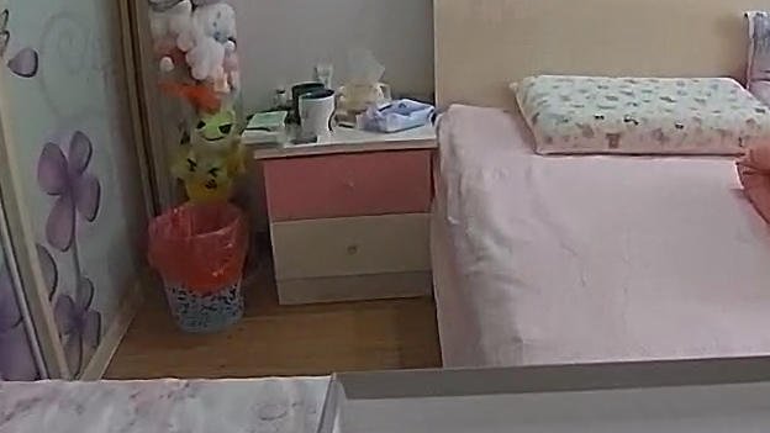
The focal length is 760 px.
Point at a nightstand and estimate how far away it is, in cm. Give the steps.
Location: (343, 201)
Edges: (344, 127), (355, 298)
Size in pixels = √((355 - 344)² + (298 - 127)²) = 171 px
Physical size ≈ 46.2 cm
Depth = focal length · physical size / size in pixels = 760 · 46.2 / 171 = 205.3 cm
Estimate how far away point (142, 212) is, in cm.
209.0
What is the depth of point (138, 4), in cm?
190.1
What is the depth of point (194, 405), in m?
0.389
